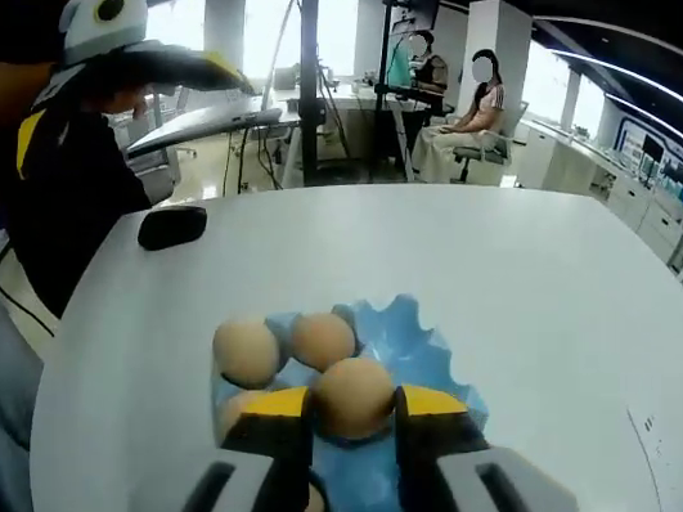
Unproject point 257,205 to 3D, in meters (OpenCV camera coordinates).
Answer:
(-0.115, -0.070, 0.357)

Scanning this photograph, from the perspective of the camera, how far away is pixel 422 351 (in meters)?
0.161

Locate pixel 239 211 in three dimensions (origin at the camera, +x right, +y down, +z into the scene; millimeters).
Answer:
(-137, -60, 344)

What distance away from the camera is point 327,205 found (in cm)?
36.0

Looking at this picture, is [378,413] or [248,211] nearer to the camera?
[378,413]

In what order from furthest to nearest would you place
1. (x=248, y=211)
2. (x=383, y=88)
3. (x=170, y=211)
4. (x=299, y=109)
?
(x=383, y=88) → (x=299, y=109) → (x=248, y=211) → (x=170, y=211)

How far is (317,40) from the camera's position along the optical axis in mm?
407

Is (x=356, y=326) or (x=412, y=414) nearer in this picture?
(x=412, y=414)

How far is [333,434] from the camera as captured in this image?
0.353 feet

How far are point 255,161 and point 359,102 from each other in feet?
4.371

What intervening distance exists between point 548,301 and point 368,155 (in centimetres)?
208.5

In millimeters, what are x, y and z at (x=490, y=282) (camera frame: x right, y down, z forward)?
(156, 27, 252)

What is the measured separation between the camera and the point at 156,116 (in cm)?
112.5

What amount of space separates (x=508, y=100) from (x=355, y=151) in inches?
50.94

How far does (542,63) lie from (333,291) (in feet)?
19.003

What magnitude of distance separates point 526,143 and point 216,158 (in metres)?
3.398

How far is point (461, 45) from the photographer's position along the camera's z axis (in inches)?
117.71

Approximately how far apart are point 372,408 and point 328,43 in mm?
4167

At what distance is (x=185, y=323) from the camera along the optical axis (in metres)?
0.200

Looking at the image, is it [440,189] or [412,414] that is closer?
[412,414]

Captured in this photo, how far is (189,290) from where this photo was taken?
0.754 ft

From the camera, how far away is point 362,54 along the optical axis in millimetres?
3117

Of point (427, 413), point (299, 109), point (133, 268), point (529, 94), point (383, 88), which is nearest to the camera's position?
point (427, 413)
